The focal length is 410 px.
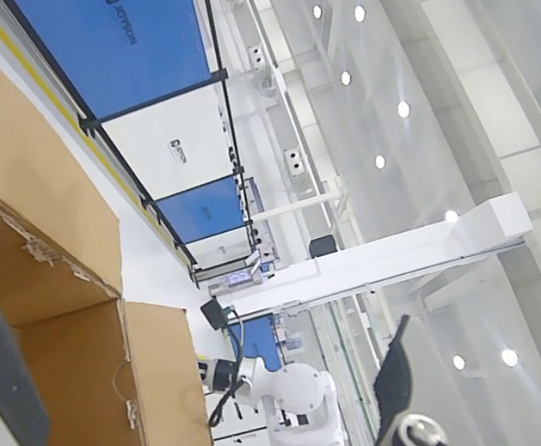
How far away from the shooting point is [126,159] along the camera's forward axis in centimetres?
364.2

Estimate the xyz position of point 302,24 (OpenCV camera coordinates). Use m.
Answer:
(0.489, -3.324, 7.755)

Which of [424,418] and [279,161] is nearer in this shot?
[424,418]

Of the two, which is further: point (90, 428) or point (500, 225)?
point (500, 225)

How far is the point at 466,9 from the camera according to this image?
18.942 ft

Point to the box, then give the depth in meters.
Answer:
(86, 379), 0.441 meters

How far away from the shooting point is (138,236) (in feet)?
12.601

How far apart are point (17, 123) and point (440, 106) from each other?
617.0 centimetres

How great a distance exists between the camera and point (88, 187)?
0.484 metres

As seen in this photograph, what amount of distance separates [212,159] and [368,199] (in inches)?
151.50

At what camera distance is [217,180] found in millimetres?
4302

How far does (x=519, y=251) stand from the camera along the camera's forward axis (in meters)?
5.397

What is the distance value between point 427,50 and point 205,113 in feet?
12.219

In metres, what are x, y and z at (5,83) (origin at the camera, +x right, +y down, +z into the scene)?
(-0.230, -0.125, 0.348)

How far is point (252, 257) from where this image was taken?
6.002 meters

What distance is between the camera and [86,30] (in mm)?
2486

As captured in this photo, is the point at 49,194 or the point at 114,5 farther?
the point at 114,5

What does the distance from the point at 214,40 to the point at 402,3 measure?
4148mm
